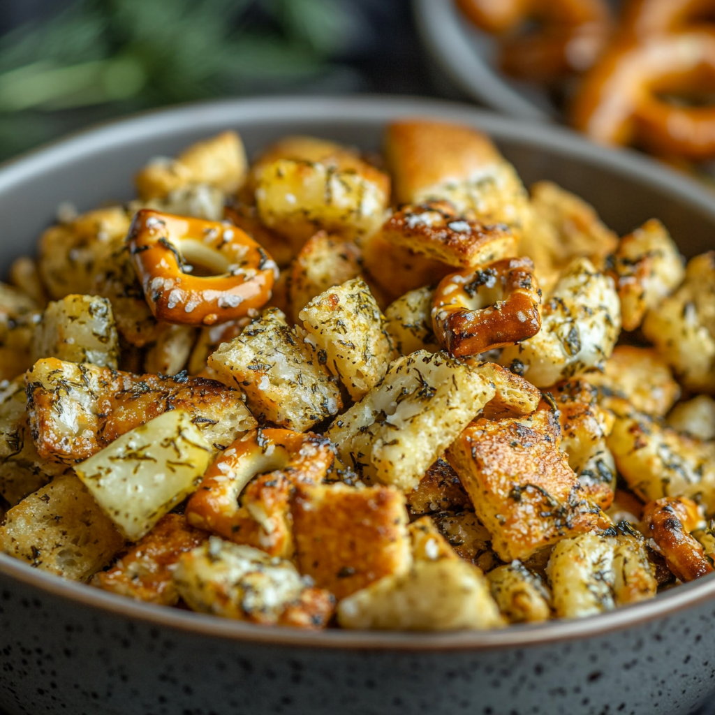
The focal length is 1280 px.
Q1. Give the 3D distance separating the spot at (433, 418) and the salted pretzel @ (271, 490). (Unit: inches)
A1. Around 1.4 inches, point to point.

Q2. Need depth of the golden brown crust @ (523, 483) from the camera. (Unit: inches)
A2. 9.9 inches, roughly.

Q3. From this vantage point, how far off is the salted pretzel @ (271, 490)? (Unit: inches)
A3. Roughly 9.4 inches.

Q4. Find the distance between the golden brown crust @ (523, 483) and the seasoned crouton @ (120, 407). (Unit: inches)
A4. About 3.3 inches.

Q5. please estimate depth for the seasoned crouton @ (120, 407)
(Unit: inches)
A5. About 10.4 inches.

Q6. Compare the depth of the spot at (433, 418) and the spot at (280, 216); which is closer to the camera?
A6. Looks like the spot at (433, 418).

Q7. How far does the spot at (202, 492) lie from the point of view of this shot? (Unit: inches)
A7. About 9.6 inches from the camera.

